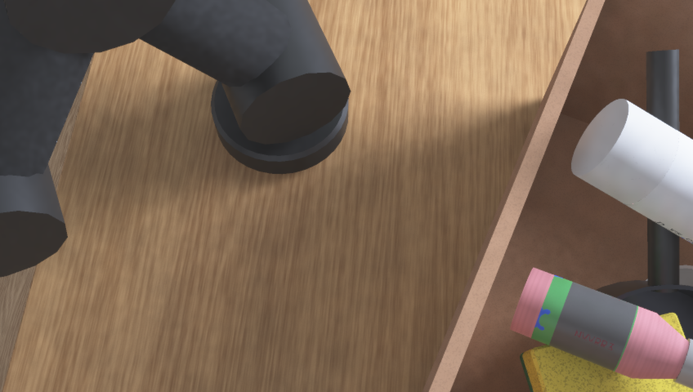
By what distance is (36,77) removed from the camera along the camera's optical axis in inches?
19.76

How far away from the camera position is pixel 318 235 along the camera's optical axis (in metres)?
0.73

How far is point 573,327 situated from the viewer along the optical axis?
19.70 inches

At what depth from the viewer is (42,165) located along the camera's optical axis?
1.846ft

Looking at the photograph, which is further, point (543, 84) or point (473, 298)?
point (543, 84)

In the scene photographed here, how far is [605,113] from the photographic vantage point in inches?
20.91

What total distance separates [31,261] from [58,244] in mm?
28

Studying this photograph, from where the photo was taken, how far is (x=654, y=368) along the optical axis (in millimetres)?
490

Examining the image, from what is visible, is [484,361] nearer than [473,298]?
No

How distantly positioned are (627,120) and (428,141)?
29.7 centimetres

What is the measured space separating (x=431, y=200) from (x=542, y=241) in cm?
11.2

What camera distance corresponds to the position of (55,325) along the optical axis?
2.278 feet

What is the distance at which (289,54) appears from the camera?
2.095 ft

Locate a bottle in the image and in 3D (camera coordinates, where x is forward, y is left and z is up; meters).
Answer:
[602,330], at (0.495, -0.165, -0.086)

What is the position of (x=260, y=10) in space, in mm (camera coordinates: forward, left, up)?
(608, 68, 147)

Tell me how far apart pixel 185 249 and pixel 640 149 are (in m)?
0.42

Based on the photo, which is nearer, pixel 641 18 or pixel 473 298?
pixel 473 298

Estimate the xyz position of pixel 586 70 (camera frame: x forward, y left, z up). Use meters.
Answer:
(0.713, -0.222, 0.116)
